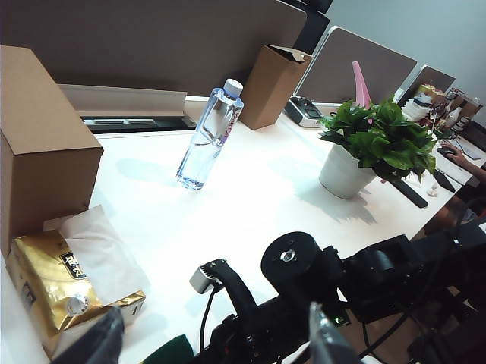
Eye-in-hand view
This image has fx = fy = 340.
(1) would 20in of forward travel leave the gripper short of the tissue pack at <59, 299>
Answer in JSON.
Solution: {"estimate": false}
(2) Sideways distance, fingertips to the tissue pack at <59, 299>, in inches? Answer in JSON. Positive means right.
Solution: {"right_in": -7.5}
